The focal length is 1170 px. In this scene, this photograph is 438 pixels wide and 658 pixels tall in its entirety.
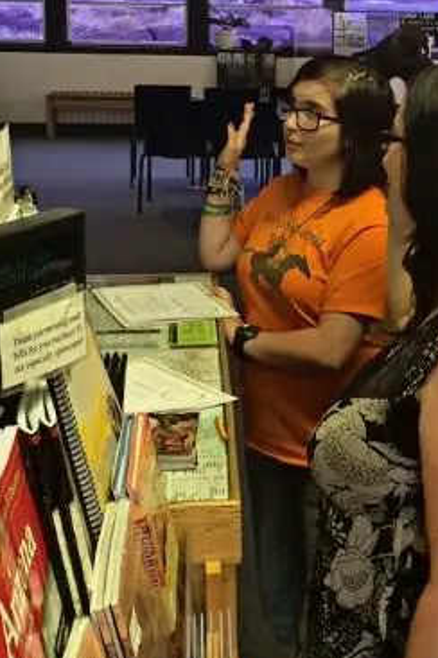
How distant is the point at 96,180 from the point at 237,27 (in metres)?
3.29

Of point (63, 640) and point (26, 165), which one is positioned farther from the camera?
point (26, 165)

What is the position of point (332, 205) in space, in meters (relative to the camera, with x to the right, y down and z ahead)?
(0.21, -0.22, 2.09)

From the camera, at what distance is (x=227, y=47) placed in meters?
11.7

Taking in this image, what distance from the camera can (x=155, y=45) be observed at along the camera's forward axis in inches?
470

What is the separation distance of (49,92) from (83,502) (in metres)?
11.2

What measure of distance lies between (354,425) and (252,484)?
108cm

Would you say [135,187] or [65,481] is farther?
[135,187]

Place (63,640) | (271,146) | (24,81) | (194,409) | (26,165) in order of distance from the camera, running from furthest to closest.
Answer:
(24,81) > (26,165) > (271,146) > (194,409) > (63,640)

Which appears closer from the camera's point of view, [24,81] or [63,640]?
[63,640]

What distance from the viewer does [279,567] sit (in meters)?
2.31

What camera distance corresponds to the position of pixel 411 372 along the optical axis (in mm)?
1193

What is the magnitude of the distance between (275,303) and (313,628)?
0.87 meters

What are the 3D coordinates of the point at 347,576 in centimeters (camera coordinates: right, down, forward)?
(14, 27, 130)

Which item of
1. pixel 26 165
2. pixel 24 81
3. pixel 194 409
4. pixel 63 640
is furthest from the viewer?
pixel 24 81

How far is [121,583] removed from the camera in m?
0.93

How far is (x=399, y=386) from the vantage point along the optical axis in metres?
1.20

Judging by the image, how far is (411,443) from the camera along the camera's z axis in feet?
3.97

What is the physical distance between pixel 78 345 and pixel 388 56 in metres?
2.49

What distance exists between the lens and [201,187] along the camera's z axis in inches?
349

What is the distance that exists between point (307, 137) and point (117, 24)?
10.3 m

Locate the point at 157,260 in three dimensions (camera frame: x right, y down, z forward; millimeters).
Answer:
(-345, -389, 6598)

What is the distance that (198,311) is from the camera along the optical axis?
225 centimetres
